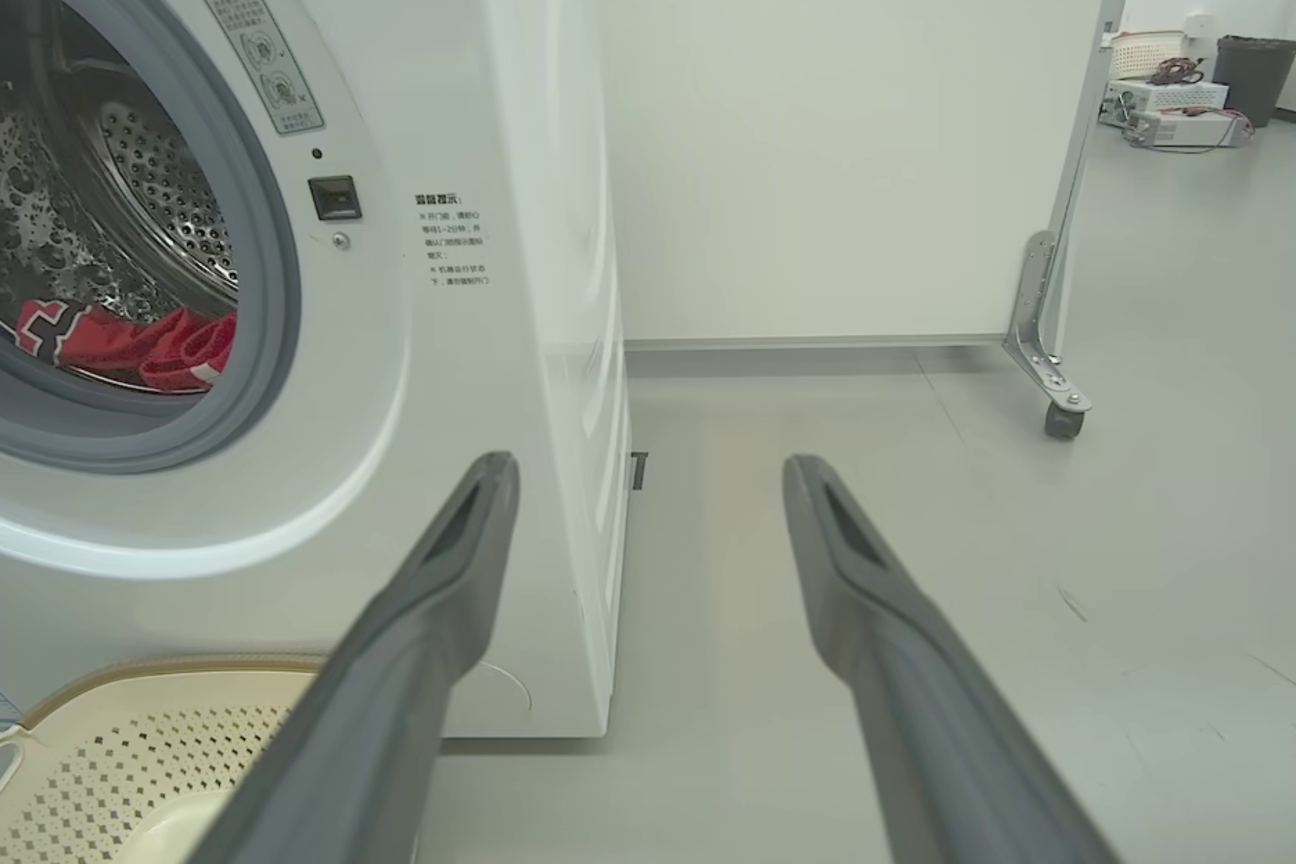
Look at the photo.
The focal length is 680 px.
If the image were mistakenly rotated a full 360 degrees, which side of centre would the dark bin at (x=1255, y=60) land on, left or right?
right
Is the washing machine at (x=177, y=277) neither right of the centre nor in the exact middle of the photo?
yes
